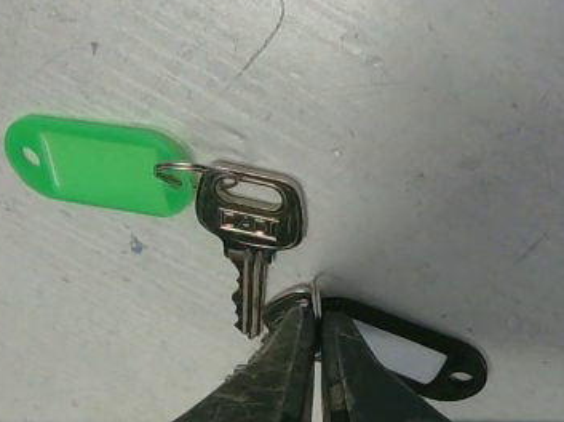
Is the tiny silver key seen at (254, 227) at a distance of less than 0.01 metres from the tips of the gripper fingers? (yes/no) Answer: No
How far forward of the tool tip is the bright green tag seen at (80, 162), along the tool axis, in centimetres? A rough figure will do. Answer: 3 centimetres in the pointing direction.
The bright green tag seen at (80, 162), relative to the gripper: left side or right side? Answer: The bright green tag seen at (80, 162)? left.
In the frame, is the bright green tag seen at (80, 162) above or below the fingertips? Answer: In the frame, the bright green tag seen at (80, 162) is above the fingertips.
